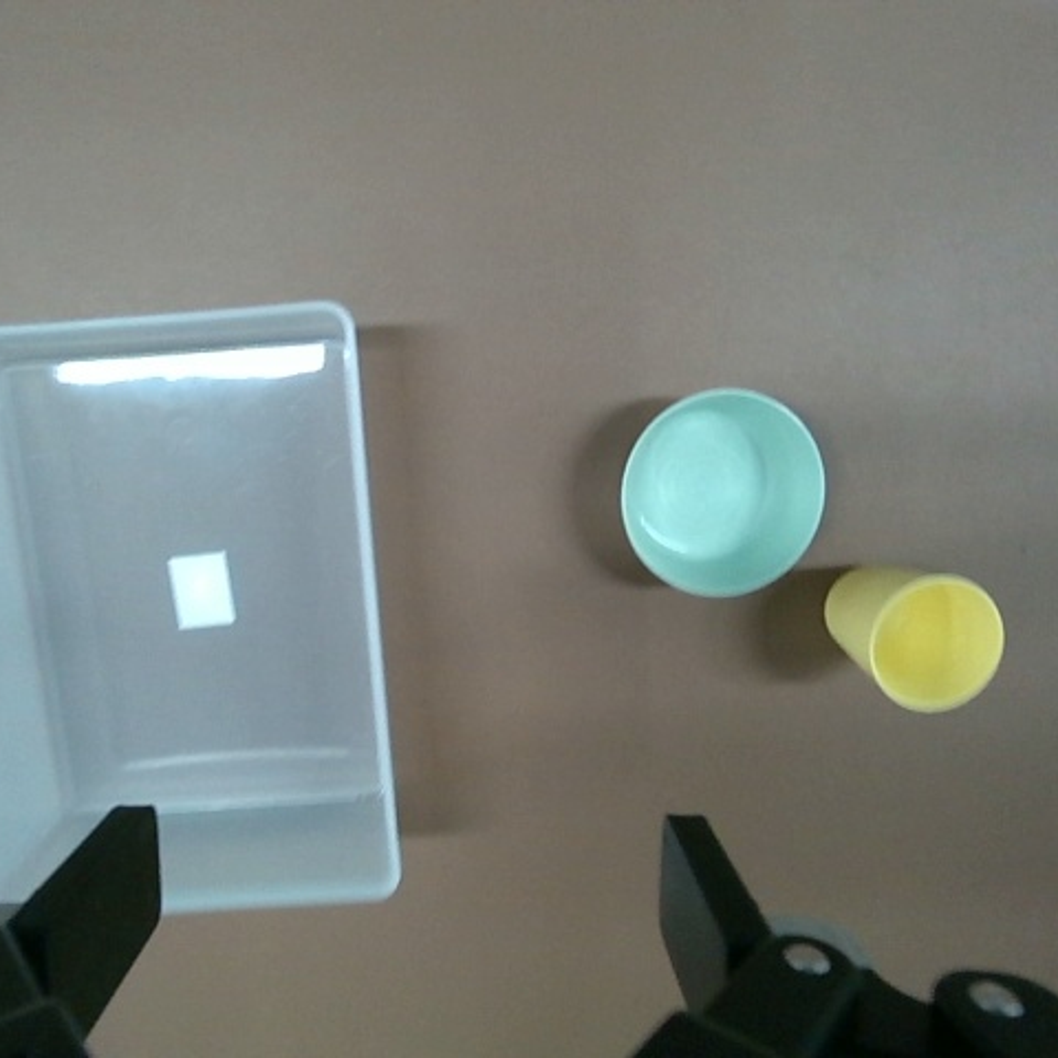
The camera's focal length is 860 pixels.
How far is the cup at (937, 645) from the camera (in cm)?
47.6
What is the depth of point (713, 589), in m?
0.51
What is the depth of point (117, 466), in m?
0.52
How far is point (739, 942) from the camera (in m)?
0.11
